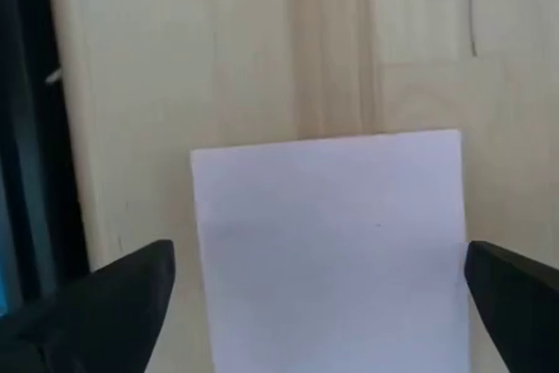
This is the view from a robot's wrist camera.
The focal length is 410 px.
> Where's the dark frame rail at (9, 150) relative to the claw, left or right?
1) left
2) right
1)
> Project the fingertip-to-dark frame rail at (9, 150) vector onto the approach axis: how long is it?
1) 19 millimeters
2) 39 millimeters
1)
> Looking through the wrist camera, do I go up or down to face the dark frame rail at (9, 150) head-on?
1) down
2) up
2)
